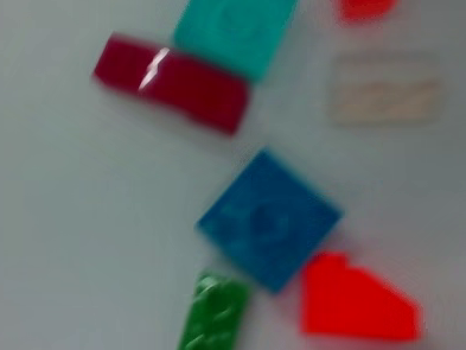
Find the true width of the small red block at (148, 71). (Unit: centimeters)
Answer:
1.6 centimeters
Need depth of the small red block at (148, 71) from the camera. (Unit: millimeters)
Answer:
226 millimeters
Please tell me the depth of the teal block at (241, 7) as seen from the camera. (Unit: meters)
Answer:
0.228 meters
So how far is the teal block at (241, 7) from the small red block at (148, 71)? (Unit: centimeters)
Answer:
3.6 centimeters
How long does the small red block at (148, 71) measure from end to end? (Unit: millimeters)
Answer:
49 millimeters
